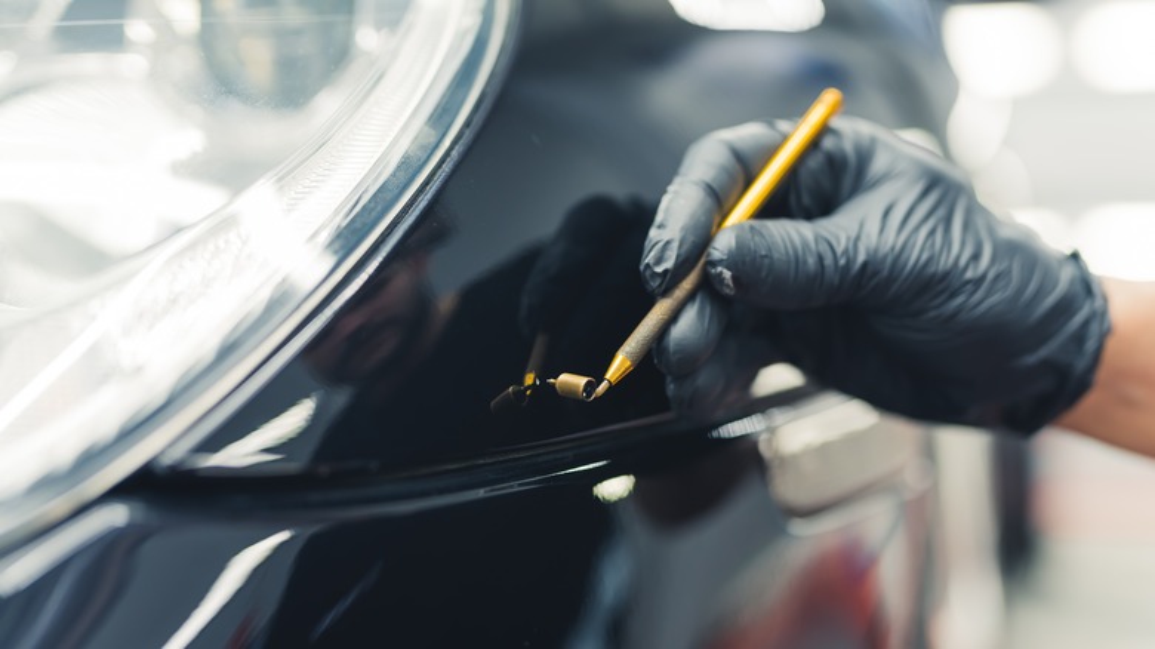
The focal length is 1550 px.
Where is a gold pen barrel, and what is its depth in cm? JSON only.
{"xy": [735, 218], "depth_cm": 50.7}
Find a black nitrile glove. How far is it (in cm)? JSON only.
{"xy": [868, 286], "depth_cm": 54.9}
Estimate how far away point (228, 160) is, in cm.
47.1
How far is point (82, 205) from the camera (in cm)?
46.5
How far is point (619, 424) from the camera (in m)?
0.48
